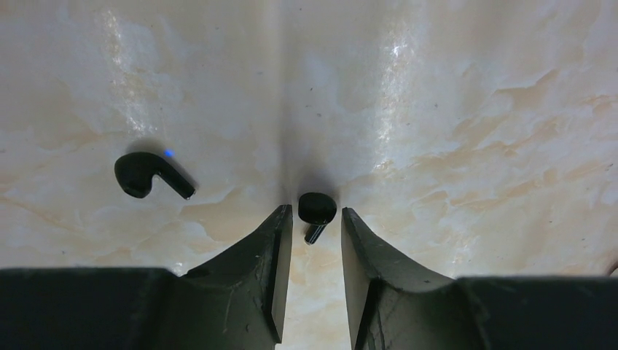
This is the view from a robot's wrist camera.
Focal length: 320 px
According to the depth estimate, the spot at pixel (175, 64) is 0.113 meters from the camera.
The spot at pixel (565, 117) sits 0.149 meters from the camera.
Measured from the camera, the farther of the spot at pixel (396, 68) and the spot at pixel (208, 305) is the spot at pixel (396, 68).
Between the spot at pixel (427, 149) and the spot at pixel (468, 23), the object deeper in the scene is the spot at pixel (427, 149).
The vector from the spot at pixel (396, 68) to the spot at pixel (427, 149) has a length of 0.043 meters.
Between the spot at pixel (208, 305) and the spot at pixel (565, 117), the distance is 0.177 meters.
